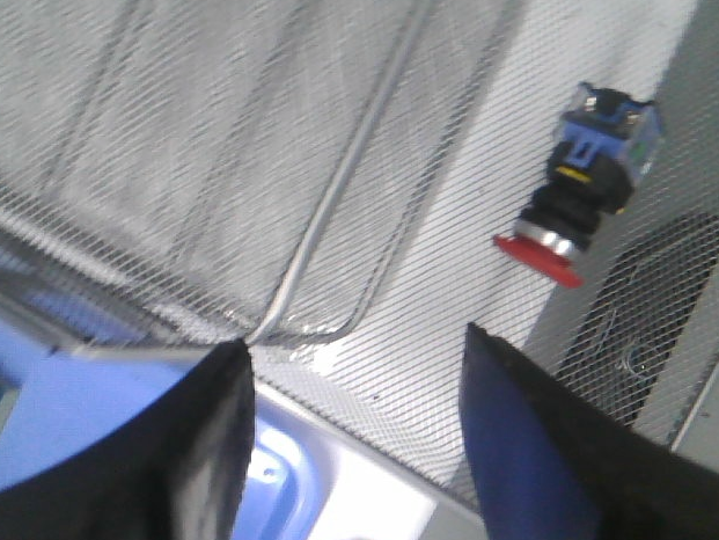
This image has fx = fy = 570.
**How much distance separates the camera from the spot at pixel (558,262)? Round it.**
That's 22 centimetres.

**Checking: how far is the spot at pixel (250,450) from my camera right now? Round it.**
That's 12 centimetres.

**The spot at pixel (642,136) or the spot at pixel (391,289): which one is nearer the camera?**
It looks like the spot at pixel (642,136) is nearer.

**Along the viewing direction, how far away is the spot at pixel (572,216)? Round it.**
Looks like 21 centimetres.

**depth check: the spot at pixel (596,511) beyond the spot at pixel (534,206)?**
No.

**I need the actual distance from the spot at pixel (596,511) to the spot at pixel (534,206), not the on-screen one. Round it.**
Around 17 centimetres, point to point.

